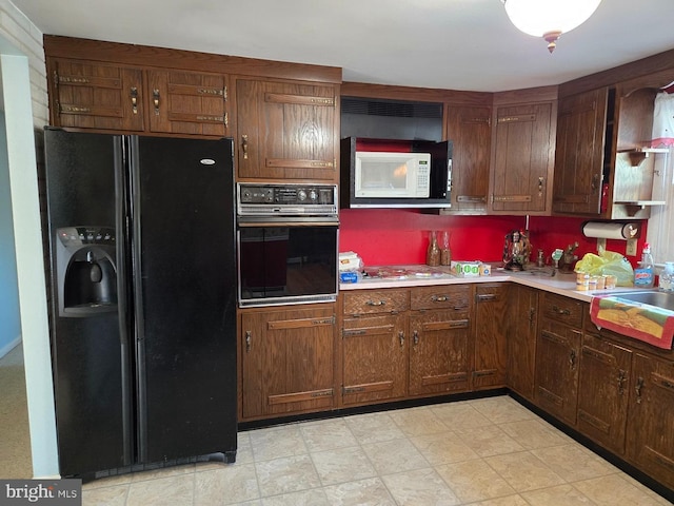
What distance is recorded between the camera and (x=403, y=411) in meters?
3.02

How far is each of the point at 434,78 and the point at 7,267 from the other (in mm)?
4152

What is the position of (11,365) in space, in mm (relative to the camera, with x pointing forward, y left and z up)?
(3795, 2832, -975)

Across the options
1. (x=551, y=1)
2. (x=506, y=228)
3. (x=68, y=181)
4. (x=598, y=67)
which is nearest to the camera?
(x=551, y=1)

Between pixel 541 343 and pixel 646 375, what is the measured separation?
0.74 metres

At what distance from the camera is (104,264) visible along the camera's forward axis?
2.10 metres

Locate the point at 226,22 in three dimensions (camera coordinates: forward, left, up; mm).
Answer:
(2041, 514, 1075)

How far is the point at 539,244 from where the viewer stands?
12.0 ft

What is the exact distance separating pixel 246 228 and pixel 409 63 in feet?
4.48

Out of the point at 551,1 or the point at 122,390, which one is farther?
the point at 122,390

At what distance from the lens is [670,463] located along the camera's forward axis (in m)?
2.07

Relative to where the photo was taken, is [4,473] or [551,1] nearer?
[551,1]

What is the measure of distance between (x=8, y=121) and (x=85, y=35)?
584 mm

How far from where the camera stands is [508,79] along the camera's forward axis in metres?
2.92

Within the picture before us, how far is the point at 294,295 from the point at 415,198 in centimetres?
107

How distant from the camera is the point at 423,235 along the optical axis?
11.5 feet

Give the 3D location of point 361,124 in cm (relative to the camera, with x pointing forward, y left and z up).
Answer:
(304, -17, 89)

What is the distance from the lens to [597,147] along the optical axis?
2783 millimetres

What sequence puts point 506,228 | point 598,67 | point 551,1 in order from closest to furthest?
1. point 551,1
2. point 598,67
3. point 506,228

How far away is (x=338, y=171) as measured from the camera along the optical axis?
9.06 ft

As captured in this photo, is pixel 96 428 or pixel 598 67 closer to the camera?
pixel 96 428

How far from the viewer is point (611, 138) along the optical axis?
8.96 ft

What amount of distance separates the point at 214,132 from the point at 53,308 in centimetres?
124
